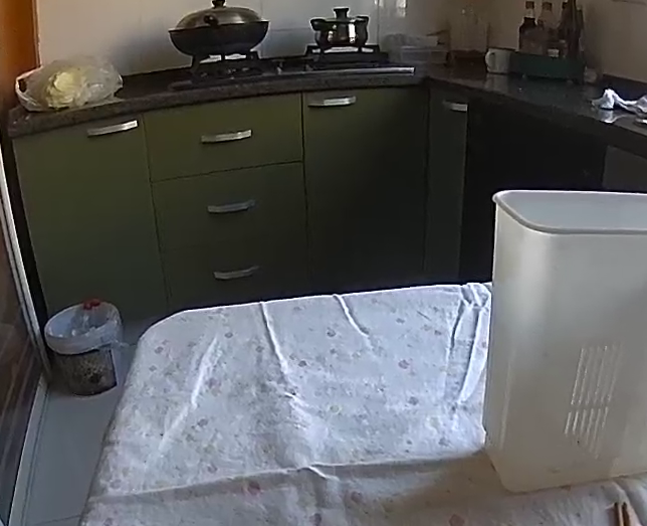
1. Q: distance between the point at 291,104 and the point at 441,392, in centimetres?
approx 153.7 cm
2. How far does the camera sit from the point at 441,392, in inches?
Roughly 16.3 in from the viewpoint.
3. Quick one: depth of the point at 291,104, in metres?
It's roughly 1.831 m from the lens.
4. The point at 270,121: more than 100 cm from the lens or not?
Yep.
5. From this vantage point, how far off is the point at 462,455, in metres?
Roughly 0.352 m.
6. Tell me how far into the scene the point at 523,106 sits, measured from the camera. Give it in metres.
1.371 m or so.
